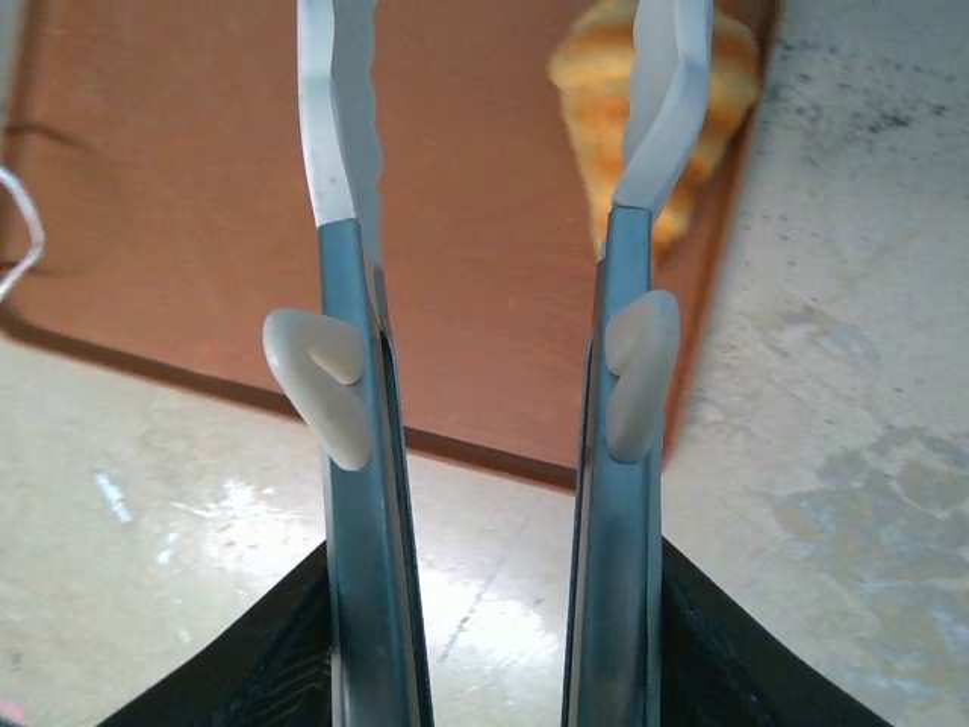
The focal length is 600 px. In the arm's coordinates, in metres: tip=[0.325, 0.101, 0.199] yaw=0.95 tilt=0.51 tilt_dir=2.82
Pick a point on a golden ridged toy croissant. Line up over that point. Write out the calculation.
Golden ridged toy croissant: pixel (591, 67)
Spot straight below the gripper: (561, 430)
Gap right in the image ≈ 0.017 m
Gap up in the image ≈ 0.147 m
Image right, in the arm's axes = (cos(yaw), sin(yaw)) = (cos(0.95), sin(0.95)) = (0.582, 0.813)
Image up, in the arm's axes = (-sin(yaw), cos(yaw)) = (-0.813, 0.582)
Move = gap right × image right + gap up × image up = 0.017 × (0.582, 0.813) + 0.147 × (-0.813, 0.582) = (-0.110, 0.099) m
Goal = tip + move = (0.325, 0.101) + (-0.110, 0.099) = (0.215, 0.200) m
Distance to move = √((-0.110)² + 0.099²) = 0.148 m
Lined up already (within 0.02 m)? 0.148 ≥ 0.02, so no
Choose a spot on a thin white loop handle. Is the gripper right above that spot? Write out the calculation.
Thin white loop handle: pixel (21, 197)
Spot straight below the gripper: (561, 430)
Gap right in the image ≈ -0.296 m
Gap up in the image ≈ 0.127 m
Image right, in the arm's axes = (cos(yaw), sin(yaw)) = (cos(0.95), sin(0.95)) = (0.582, 0.813)
Image up, in the arm's axes = (-sin(yaw), cos(yaw)) = (-0.813, 0.582)
Move = gap right × image right + gap up × image up = -0.296 × (0.582, 0.813) + 0.127 × (-0.813, 0.582) = (-0.276, -0.167) m
Goal = tip + move = (0.325, 0.101) + (-0.276, -0.167) = (0.049, -0.066) m
Distance to move = √((-0.276)² + (-0.167)²) = 0.323 m
Lined up (within 0.02 m)? 0.323 ≥ 0.02, so no
